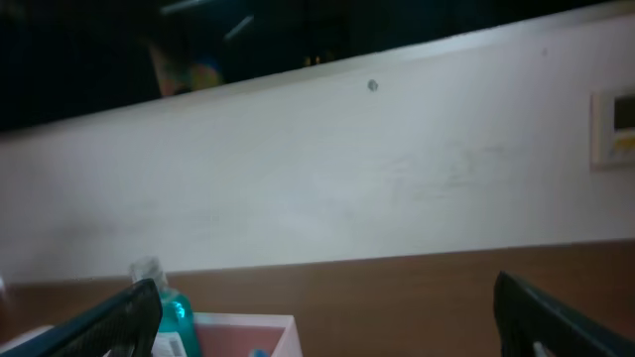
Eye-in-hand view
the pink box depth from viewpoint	38.2 cm
